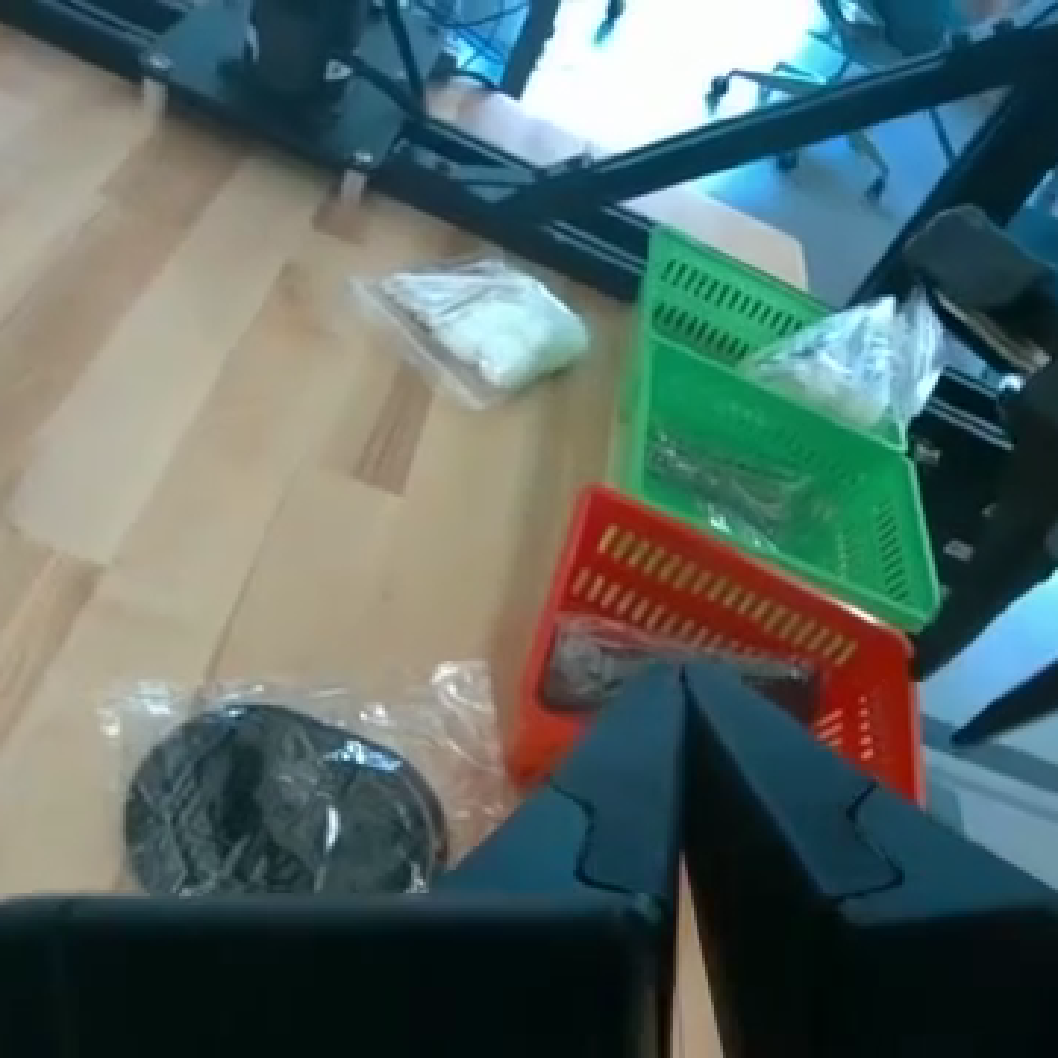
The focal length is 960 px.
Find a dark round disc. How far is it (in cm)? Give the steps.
Pixel: (280, 806)
Edges: (127, 802), (435, 797)
Size in pixels = √((435 - 127)² + (802 - 797)²) = 308 px
Physical size ≈ 9.3 cm
Depth = focal length × physical size / size in pixels = 960 × 9.3 / 308 = 29.0 cm
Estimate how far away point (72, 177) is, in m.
0.435
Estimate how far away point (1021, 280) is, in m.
0.235
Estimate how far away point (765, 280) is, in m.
0.540
